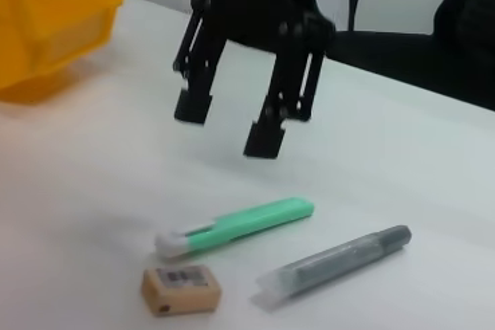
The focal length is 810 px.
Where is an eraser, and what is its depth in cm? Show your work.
Pixel: (180, 290)
Opposite edges: (142, 294), (220, 287)
Size in the image = √((220 - 142)² + (294 - 287)²) = 78 px
Physical size ≈ 3.6 cm
Distance from the camera = focal length · physical size / size in the image = 810 · 3.6 / 78 = 37.4 cm
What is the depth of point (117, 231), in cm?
43.5
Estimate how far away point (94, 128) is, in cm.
54.9
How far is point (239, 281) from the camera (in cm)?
42.0
